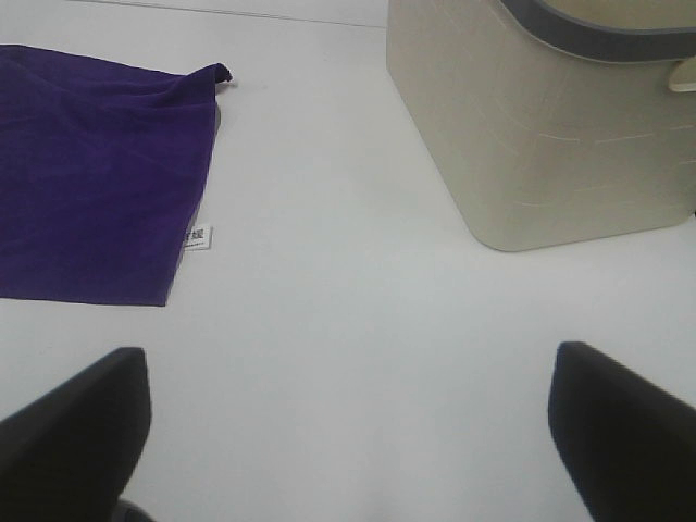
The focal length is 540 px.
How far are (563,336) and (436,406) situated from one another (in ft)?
0.372

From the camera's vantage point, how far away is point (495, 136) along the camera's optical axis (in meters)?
0.378

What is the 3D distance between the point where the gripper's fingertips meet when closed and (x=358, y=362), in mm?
258

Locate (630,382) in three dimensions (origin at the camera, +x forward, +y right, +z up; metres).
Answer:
(0.098, 0.050, -0.025)

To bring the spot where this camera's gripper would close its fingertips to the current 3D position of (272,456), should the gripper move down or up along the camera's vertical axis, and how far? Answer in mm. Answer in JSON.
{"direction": "down", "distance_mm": 98}

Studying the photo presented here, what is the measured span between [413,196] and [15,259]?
318 mm

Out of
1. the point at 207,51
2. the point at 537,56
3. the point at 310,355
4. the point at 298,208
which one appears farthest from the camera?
the point at 207,51

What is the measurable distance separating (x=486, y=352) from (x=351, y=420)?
0.355 ft

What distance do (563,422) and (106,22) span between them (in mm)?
682

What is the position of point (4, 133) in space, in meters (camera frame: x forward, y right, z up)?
(0.496, -0.310, 0.098)

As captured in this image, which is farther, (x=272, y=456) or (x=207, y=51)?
(x=207, y=51)

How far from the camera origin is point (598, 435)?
10.2 cm

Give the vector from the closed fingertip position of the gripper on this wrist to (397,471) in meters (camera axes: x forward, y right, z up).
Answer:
(0.209, 0.029, -0.107)

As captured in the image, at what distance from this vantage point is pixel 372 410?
1.157ft

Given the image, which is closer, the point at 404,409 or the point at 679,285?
the point at 404,409

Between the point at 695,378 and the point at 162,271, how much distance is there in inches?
15.34

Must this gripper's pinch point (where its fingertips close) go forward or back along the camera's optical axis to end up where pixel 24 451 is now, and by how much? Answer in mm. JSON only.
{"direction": "back", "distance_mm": 43}

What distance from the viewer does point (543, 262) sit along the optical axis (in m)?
0.440

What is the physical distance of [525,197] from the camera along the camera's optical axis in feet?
1.270

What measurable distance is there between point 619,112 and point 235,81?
15.16 inches

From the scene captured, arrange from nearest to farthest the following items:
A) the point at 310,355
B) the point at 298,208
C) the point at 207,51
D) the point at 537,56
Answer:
the point at 537,56
the point at 310,355
the point at 298,208
the point at 207,51

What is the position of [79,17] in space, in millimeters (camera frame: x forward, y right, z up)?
(639, -312, 261)

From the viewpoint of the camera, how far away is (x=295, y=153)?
505mm

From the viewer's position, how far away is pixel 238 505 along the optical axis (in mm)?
312

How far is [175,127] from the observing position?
515 mm

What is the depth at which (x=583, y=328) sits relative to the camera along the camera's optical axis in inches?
15.85

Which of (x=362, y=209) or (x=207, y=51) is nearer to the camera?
(x=362, y=209)
